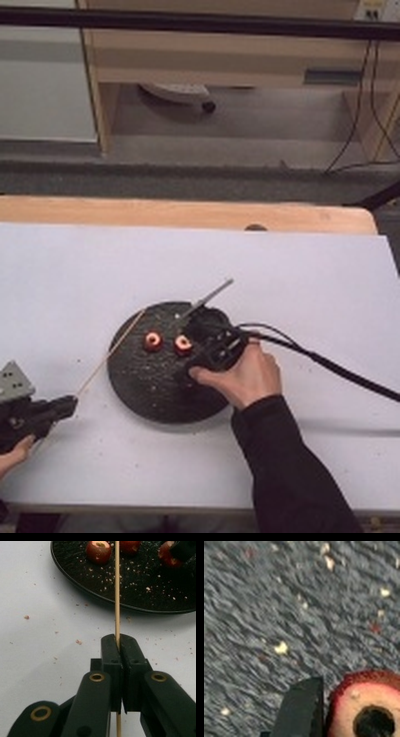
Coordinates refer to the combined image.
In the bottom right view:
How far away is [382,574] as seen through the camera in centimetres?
13.8

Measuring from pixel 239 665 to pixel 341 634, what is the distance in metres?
0.038

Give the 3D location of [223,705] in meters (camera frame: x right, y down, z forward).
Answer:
(-0.027, 0.023, 0.140)

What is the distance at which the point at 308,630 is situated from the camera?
14.2 cm

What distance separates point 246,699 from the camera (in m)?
0.140

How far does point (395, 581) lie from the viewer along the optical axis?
136 mm

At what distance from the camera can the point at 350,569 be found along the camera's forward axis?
0.465 feet

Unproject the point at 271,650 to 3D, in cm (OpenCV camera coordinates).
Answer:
(-1.0, 0.4, 14.3)

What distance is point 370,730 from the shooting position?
10.2 cm

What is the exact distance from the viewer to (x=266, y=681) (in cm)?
14.1

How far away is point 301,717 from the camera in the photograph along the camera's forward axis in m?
0.079

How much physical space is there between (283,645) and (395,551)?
0.052 metres

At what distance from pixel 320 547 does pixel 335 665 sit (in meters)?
0.044

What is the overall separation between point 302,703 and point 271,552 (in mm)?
79

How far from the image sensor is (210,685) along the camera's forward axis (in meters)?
0.143

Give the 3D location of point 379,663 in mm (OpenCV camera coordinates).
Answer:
(26, 8, 131)
